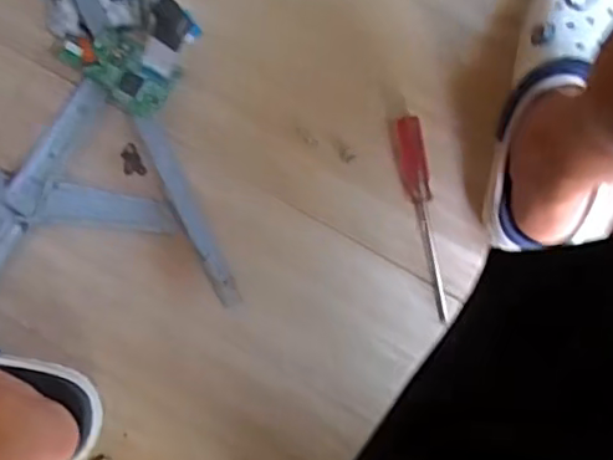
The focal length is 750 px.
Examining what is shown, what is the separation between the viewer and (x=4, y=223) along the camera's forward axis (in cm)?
66.3

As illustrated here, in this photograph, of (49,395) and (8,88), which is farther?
(8,88)

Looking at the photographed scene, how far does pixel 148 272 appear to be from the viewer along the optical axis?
2.210 feet

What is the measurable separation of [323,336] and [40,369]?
0.237 metres

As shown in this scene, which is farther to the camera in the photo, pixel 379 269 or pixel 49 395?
pixel 379 269

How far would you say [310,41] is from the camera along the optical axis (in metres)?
0.698

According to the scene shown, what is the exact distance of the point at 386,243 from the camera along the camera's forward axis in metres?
0.679

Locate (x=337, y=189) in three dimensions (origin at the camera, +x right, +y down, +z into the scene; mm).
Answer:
(28, -37, 684)

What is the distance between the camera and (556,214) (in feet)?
1.896

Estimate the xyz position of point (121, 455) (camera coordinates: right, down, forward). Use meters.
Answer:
(-0.161, 0.197, 0.659)

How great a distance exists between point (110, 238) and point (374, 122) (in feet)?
0.860

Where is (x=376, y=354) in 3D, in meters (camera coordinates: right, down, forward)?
(0.061, 0.110, 0.662)

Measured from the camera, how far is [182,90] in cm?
68.1

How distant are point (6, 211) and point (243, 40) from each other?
0.263m

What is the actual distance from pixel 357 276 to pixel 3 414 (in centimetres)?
30.9

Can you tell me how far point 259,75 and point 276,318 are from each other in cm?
22.5

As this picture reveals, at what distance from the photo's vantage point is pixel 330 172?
2.251 feet

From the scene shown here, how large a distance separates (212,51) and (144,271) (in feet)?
0.699

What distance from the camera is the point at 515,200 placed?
63.4 cm

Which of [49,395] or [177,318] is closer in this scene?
[49,395]

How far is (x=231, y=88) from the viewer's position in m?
0.690
